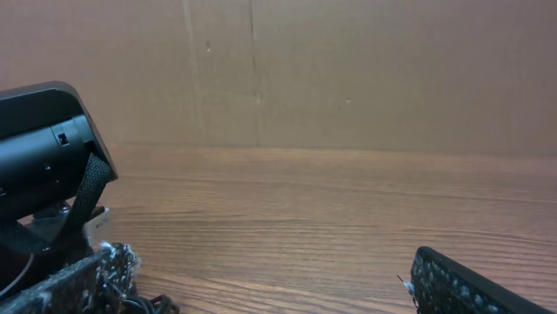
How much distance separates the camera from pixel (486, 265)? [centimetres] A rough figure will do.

Around 31 cm

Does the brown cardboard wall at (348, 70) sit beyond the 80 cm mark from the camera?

No

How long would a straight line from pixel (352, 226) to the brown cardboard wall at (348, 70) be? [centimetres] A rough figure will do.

Around 31 cm

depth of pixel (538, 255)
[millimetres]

Around 323 mm

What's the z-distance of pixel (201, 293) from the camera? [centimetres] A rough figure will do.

Around 30 cm

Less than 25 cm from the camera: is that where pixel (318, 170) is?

No

